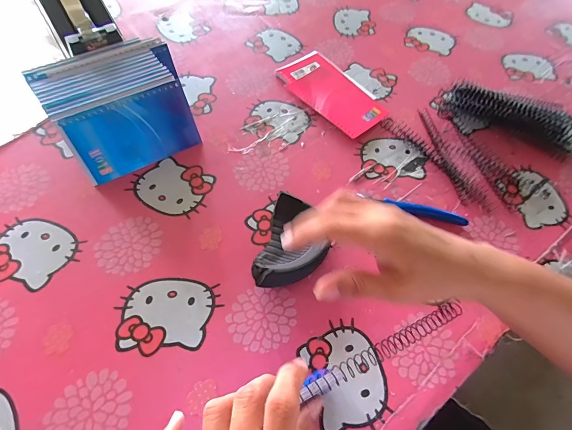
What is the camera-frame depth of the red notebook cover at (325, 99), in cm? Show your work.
Edges: (291, 62), (372, 127)
True size across the view ~ 14.9 cm
Apparent size = sqrt((372 - 291)**2 + (127 - 62)**2) = 104 px
Focal length ~ 330 px
Depth = focal length * true size / apparent size = 330 * 14.9 / 104 = 47.3 cm
